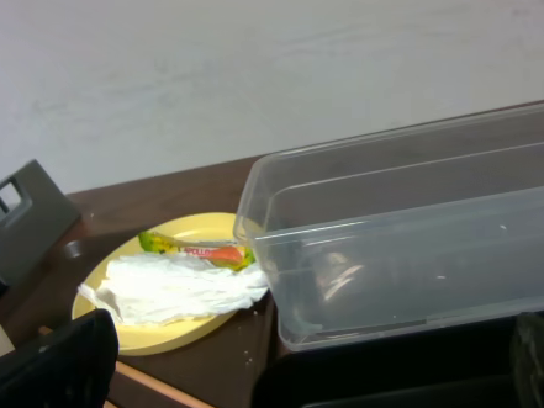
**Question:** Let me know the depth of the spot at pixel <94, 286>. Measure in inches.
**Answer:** 16.3 in

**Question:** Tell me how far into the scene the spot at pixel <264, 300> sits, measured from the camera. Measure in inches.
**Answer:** 13.7 in

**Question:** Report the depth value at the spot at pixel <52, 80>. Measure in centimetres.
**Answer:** 59.5 cm

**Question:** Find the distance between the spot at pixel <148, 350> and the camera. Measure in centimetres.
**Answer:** 33.1 cm

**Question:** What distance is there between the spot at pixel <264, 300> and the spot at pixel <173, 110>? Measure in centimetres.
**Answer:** 36.8 cm

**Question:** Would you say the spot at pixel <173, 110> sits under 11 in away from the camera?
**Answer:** No

